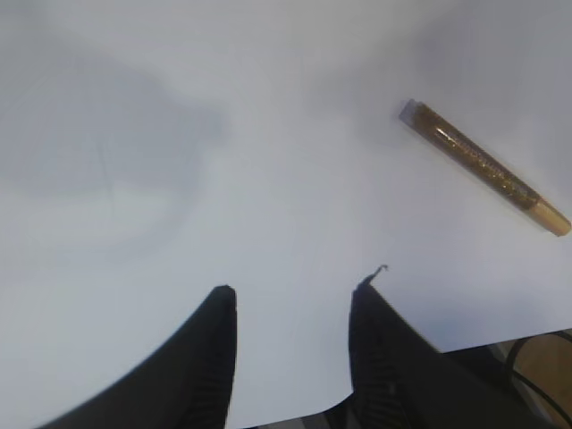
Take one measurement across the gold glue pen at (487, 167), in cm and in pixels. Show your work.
True size ≈ 1.4 cm
Endpoints: (480, 178), (494, 159)
Size in pixels = √((494 − 480)² + (178 − 159)²) = 24 px
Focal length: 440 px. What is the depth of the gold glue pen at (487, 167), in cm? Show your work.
Depth = focal length × true size / size in pixels = 440 × 1.4 / 24 = 25.7 cm
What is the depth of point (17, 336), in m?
0.251
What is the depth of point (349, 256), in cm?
27.6
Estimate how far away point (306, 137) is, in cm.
26.0
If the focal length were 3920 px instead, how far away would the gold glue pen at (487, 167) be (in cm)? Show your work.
Depth = focal length × true size / size in pixels = 3920 × 1.4 / 24 = 228.7 cm
